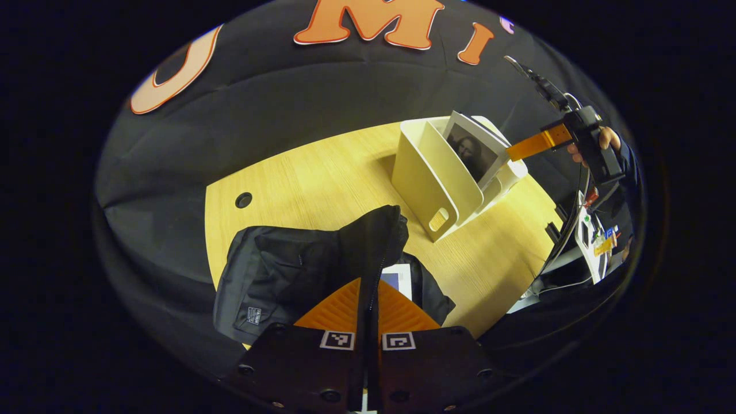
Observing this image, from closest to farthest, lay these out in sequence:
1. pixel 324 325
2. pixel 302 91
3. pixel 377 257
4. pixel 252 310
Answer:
pixel 324 325 → pixel 377 257 → pixel 252 310 → pixel 302 91

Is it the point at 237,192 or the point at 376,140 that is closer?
the point at 237,192

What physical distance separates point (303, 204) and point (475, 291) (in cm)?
48.5

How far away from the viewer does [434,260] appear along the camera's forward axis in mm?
375

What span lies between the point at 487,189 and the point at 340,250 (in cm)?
37.3

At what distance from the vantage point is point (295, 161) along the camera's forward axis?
517 millimetres

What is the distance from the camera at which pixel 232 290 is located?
0.24 meters

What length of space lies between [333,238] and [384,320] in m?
0.29

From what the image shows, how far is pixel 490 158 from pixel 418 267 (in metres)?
0.29

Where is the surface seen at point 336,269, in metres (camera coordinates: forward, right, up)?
(0.317, -0.055, -0.122)

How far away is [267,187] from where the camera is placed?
464 millimetres

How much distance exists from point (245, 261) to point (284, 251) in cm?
8.6

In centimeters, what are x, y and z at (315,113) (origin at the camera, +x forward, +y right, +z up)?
(44.0, -14.6, 31.4)

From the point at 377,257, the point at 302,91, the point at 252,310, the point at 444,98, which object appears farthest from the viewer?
the point at 444,98

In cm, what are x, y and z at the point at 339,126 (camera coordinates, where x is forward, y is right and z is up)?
(53.4, -8.8, 31.2)

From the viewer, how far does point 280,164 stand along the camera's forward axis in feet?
1.68

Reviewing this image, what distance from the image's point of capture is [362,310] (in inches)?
3.66

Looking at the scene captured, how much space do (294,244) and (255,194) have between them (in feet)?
0.78

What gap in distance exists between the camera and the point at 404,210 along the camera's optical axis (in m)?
0.45

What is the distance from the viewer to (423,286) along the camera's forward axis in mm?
311

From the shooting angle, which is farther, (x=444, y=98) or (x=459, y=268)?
(x=444, y=98)

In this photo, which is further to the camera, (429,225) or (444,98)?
(444,98)

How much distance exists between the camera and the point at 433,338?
0.06 meters
